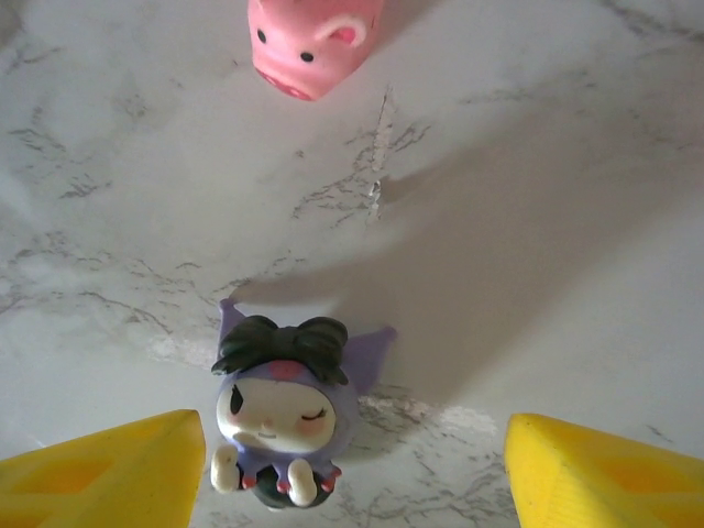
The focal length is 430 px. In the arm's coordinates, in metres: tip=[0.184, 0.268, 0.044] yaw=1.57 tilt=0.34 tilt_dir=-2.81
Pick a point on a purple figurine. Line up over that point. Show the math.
Purple figurine: pixel (281, 413)
Going straight down, the gripper lands at: (359, 413)
Offset right in the image: about -0.016 m
Offset up in the image: about 0.004 m
Image right, in the arm's axes = (cos(yaw), sin(yaw)) = (cos(1.57), sin(1.57)) = (0.001, 1.000)
Image up, in the arm's axes = (-sin(yaw), cos(yaw)) = (-1.000, 0.001)
Move = offset right * image right + offset up * image up = -0.016 * (0.001, 1.000) + 0.004 * (-1.000, 0.001) = (-0.004, -0.016) m
Goal = tip + move = (0.184, 0.268) + (-0.004, -0.016) = (0.180, 0.252) m
Length of the move = sqrt((-0.004)^2 + (-0.016)^2) = 0.016 m
Lined up already (within 0.02 m)? 0.016 < 0.02, so yes
